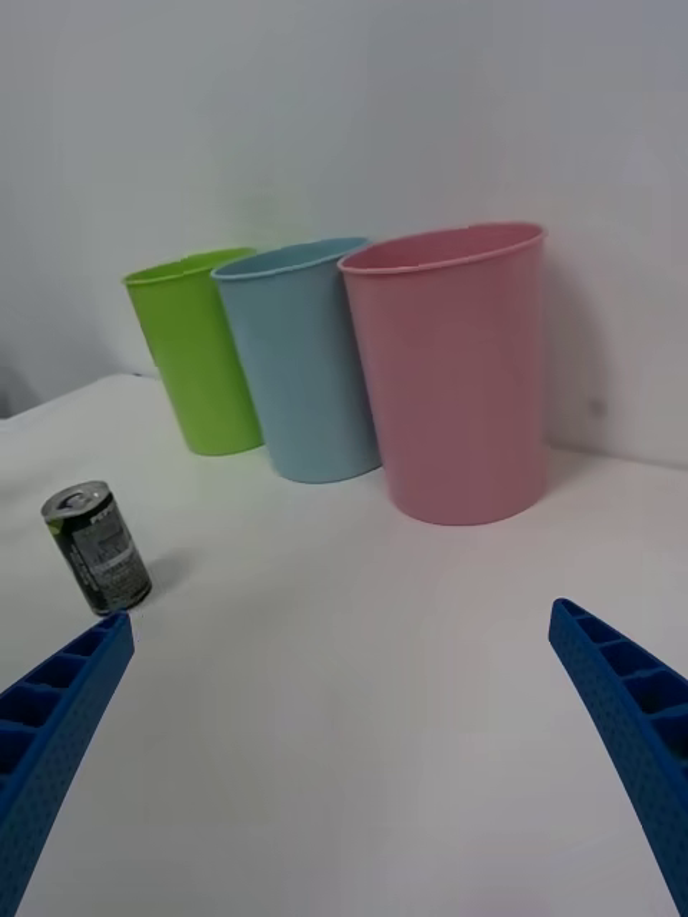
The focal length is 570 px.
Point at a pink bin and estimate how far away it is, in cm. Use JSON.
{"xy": [452, 348], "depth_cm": 41.5}
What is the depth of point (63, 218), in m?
1.017
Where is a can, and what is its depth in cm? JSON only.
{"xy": [89, 526], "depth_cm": 42.8}
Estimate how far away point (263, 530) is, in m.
0.542
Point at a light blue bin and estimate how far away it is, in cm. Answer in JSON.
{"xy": [293, 330], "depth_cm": 51.7}
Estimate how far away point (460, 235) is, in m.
0.507
